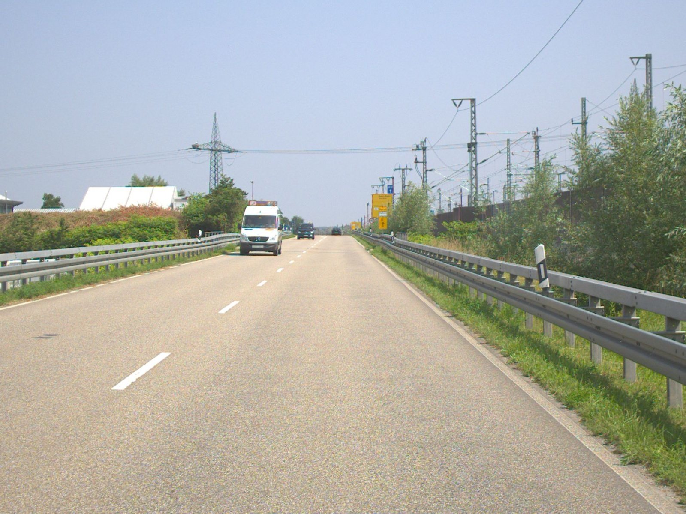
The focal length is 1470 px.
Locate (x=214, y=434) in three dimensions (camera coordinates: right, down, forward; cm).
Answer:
(-93, 127, 1061)

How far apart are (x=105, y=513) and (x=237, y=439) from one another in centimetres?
268

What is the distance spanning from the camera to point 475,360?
16.7 m

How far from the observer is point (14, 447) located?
9875 millimetres

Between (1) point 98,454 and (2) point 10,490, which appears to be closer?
(2) point 10,490

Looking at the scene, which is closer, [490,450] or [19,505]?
[19,505]

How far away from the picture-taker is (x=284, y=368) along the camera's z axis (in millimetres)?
15713

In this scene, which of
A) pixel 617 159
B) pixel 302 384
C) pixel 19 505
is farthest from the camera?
pixel 617 159

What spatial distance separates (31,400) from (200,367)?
130 inches

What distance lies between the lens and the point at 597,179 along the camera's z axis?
2835 centimetres

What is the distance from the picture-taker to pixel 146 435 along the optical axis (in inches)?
413

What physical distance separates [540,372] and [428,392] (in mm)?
1983

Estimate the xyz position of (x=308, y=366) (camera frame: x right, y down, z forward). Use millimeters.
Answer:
(-374, 1176, 15852)

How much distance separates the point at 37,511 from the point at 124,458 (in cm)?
178

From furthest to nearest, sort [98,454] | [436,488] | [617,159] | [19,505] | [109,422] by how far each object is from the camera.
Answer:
[617,159], [109,422], [98,454], [436,488], [19,505]

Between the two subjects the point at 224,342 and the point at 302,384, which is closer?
the point at 302,384

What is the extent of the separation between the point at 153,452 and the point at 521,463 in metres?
2.47

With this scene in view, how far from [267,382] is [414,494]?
5996mm

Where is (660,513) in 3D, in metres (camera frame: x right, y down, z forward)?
(1.69, 1.36, 7.82)

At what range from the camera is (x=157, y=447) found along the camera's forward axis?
32.6 ft

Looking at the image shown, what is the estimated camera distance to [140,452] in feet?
32.0

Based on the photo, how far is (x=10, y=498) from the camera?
815 cm

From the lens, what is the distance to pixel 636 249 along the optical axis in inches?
1119
